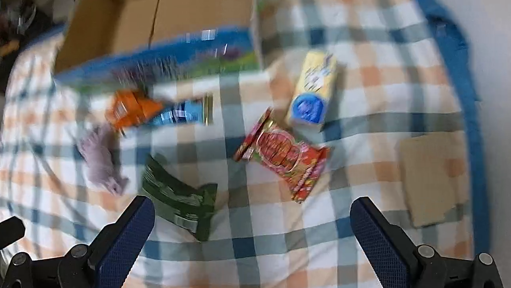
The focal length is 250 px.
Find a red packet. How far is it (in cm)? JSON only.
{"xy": [285, 157], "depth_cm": 34.6}
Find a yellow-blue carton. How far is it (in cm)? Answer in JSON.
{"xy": [313, 93], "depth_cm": 32.7}
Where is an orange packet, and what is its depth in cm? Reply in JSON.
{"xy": [129, 107], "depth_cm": 36.8}
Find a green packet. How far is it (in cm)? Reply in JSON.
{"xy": [179, 202], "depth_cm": 34.0}
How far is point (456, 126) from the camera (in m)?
0.316
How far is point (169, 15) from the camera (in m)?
0.456
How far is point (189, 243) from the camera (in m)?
0.341
